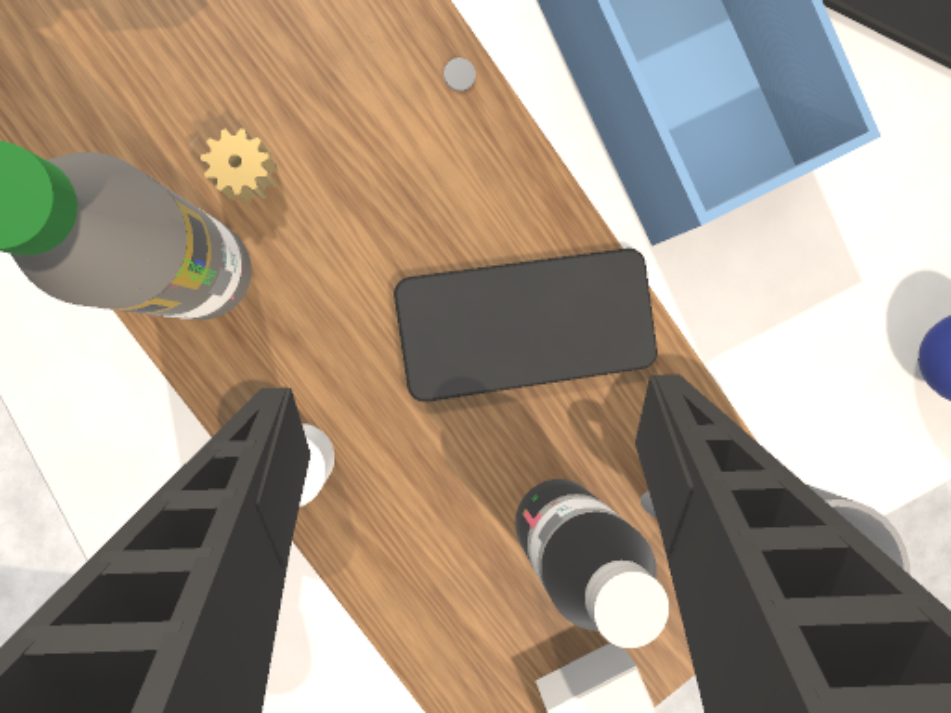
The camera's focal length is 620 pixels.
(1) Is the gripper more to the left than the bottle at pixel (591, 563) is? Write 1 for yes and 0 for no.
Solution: 1
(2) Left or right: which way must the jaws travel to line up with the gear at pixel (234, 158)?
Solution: left
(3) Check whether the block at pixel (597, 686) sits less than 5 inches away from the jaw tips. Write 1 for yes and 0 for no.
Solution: 0
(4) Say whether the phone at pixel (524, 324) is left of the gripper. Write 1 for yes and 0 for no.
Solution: 0
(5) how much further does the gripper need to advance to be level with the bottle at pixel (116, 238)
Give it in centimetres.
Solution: 10.6
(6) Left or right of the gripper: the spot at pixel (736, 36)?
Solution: right
